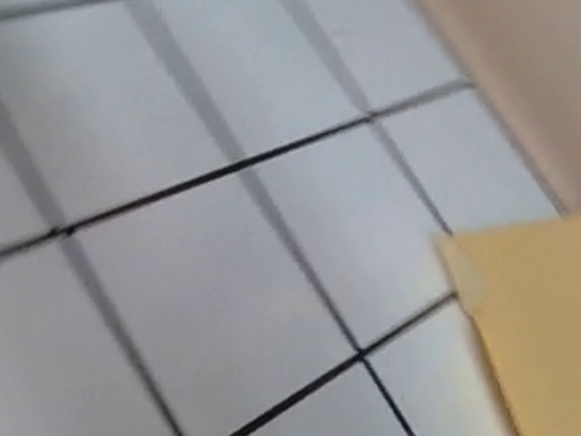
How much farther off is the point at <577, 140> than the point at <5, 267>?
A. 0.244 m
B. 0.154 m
A
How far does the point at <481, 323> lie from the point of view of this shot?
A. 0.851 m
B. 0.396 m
B
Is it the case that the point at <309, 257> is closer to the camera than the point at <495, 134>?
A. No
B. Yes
B
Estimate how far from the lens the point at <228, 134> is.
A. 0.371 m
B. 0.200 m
A
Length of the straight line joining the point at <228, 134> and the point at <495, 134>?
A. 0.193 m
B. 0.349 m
A
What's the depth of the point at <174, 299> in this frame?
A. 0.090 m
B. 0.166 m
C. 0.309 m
C
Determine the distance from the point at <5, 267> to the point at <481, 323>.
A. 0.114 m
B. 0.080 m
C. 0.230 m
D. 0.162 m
C
